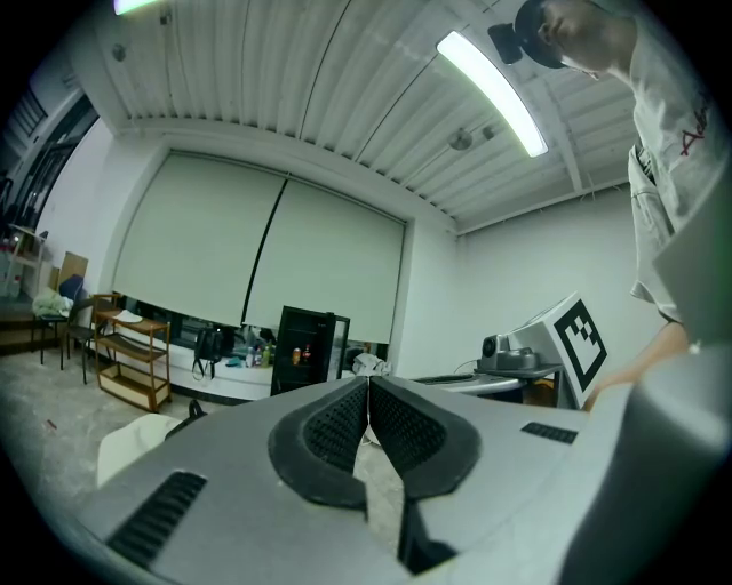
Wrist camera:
**Determine the distance from point column 211, row 271 to point column 414, row 206. Give it in m. Tell me briefly.**
I get 2.56 m.

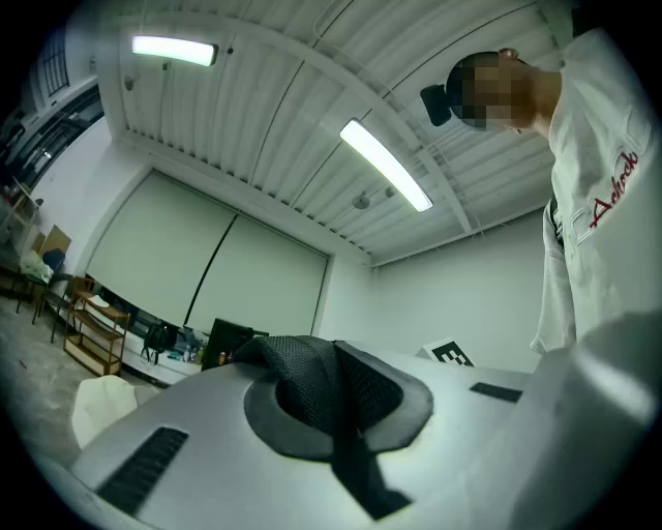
**Determine the distance from point column 451, row 256 to point column 342, row 274. Give it in m. Tell me briefly.**
I get 1.81 m.

